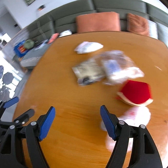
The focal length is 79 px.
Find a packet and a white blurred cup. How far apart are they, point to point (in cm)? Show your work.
Packet: at (88, 72), depth ≈ 22.7 cm
White blurred cup: at (136, 115), depth ≈ 14.7 cm
Difference in the image plane ≈ 15.8 cm
Depth difference = 22.7 − 14.7 = 8.0 cm
Straight-line distance = √(difference in the image plane² + depth difference²) = √(15.8² + 8.0²) = 17.7 cm
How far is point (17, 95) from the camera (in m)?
1.507
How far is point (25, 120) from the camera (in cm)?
12.0
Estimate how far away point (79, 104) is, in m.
0.210
